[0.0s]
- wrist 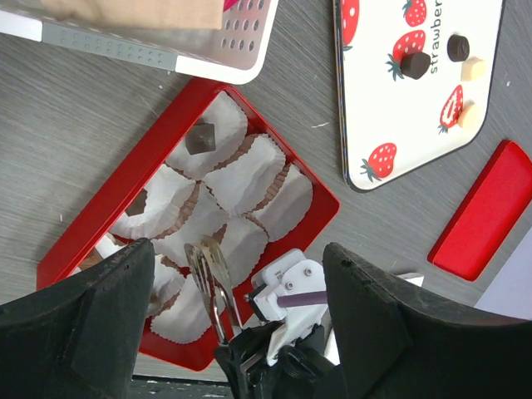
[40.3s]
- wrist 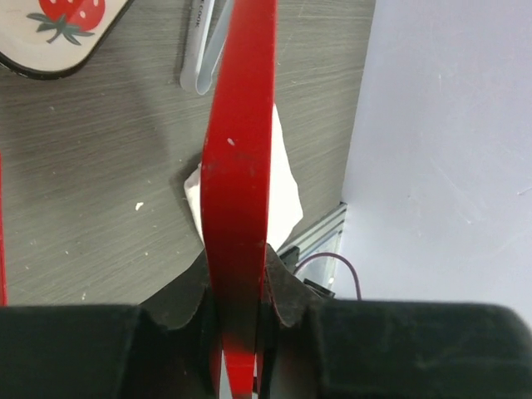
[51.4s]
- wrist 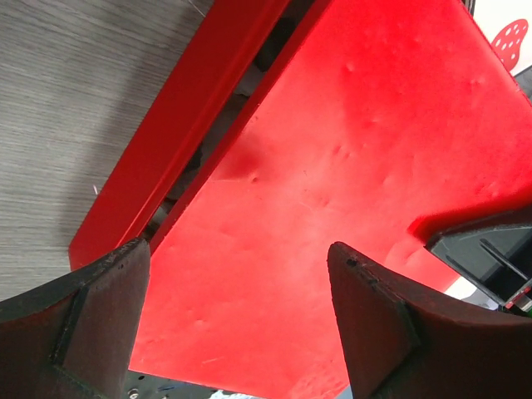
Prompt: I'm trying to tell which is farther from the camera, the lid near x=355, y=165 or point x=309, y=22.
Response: the lid near x=355, y=165

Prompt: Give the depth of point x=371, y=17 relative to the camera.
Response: 14.8cm

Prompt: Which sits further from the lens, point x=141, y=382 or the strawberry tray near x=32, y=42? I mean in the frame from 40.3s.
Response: the strawberry tray near x=32, y=42

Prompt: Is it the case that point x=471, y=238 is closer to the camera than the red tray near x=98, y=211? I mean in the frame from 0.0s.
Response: nope

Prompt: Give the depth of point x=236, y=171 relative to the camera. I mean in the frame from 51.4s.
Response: 16.1cm

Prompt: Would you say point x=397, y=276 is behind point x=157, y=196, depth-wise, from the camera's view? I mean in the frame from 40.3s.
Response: yep

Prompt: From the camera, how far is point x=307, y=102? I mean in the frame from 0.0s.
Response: 40.1cm

